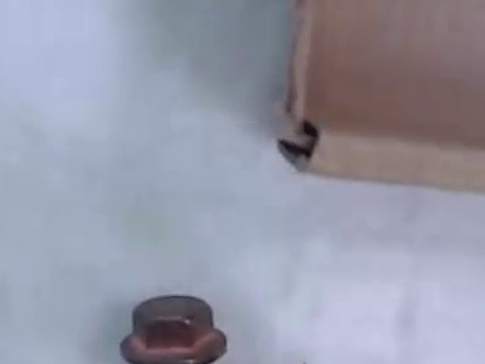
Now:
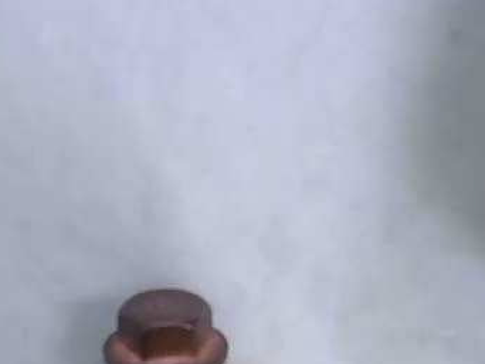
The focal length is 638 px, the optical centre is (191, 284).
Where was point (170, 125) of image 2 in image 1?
out of view
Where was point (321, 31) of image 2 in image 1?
out of view
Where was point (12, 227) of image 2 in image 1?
out of view
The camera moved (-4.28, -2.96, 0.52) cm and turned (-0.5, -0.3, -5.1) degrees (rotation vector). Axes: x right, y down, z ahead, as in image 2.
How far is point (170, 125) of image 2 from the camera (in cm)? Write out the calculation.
In image 1: out of view, so can't triangulate
Depth ≈ 11.7 cm
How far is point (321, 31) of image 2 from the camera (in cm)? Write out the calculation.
In image 1: out of view, so can't triangulate
Depth ≈ 11.4 cm
